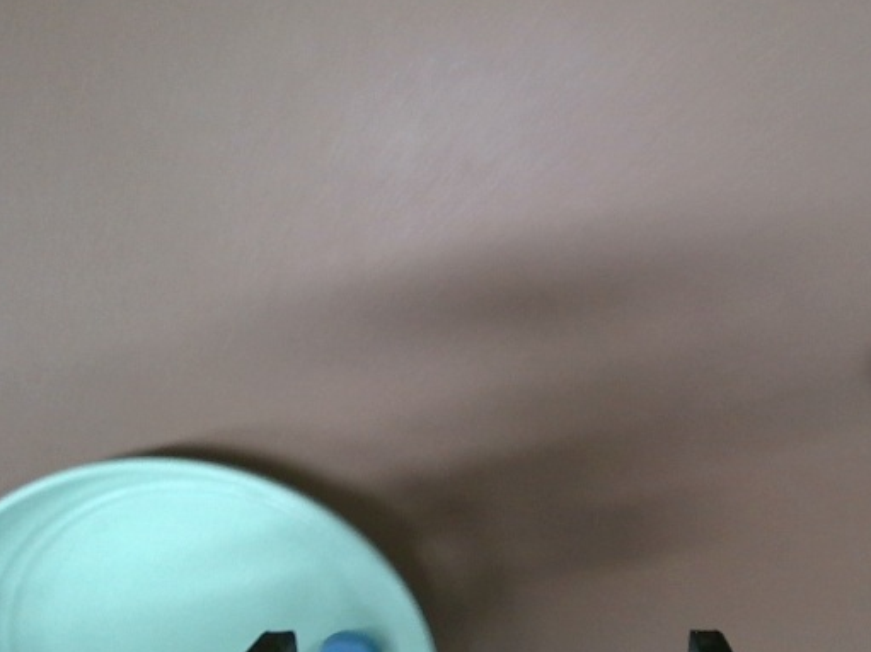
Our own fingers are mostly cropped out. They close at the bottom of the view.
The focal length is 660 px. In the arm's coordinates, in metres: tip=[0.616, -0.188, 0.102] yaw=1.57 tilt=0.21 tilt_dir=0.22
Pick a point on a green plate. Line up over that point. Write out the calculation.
Green plate: pixel (140, 571)
Going straight down, the gripper lands at: (498, 474)
Offset right in the picture ≈ -0.144 m
Offset up in the picture ≈ -0.033 m
Picture right, in the arm's axes = (cos(yaw), sin(yaw)) = (cos(1.57), sin(1.57)) = (0.001, 1.000)
Picture up, in the arm's axes = (-sin(yaw), cos(yaw)) = (-1.000, 0.001)
Move = offset right × picture right + offset up × picture up = -0.144 × (0.001, 1.000) + (-0.033) × (-1.000, 0.001) = (0.033, -0.144) m
Target = tip + move = (0.616, -0.188) + (0.033, -0.144) = (0.649, -0.332) m
Length of the move = √(0.033² + (-0.144)²) = 0.148 m
Lined up before the move (within 0.02 m)? 0.148 ≥ 0.02, so no
